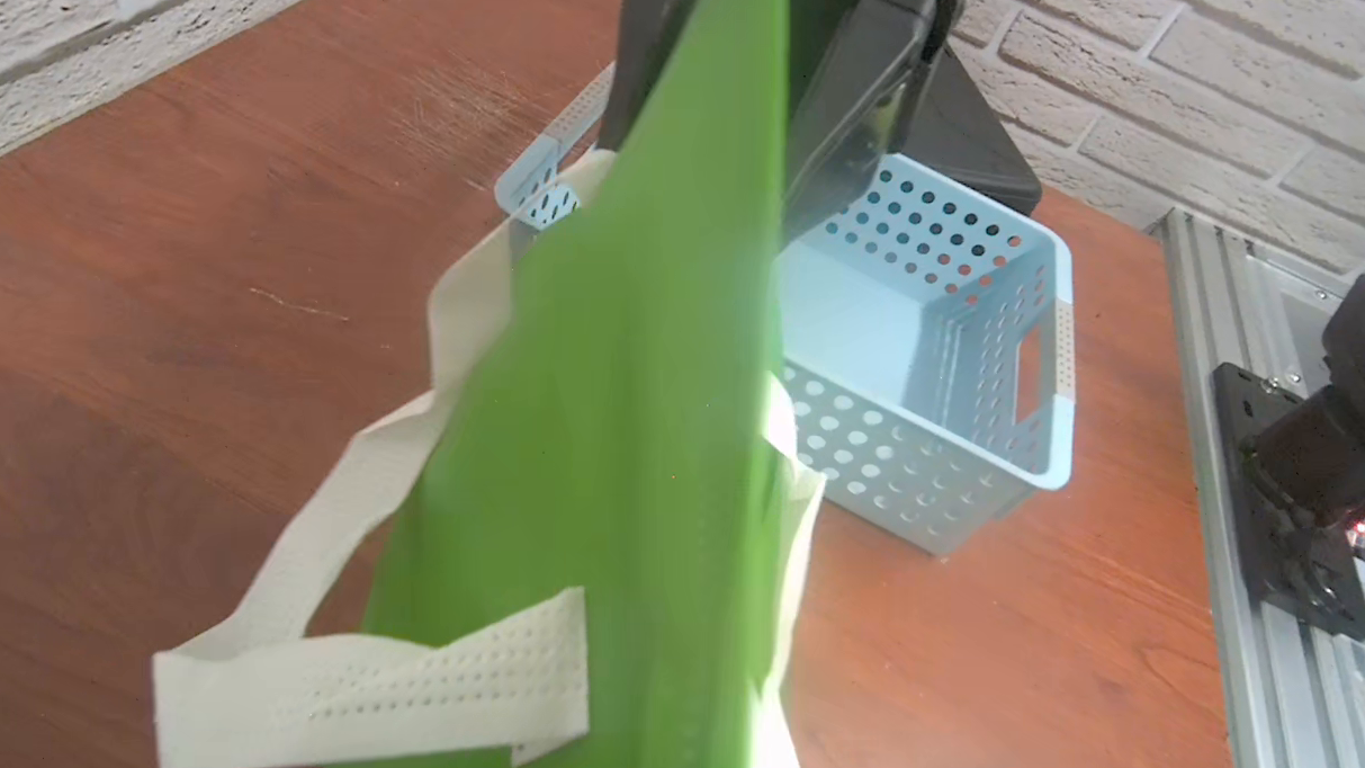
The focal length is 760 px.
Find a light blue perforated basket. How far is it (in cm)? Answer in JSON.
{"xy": [928, 284], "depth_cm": 52.2}
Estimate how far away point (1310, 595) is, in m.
0.437
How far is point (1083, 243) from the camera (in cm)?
63.3
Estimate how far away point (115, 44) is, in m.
0.477
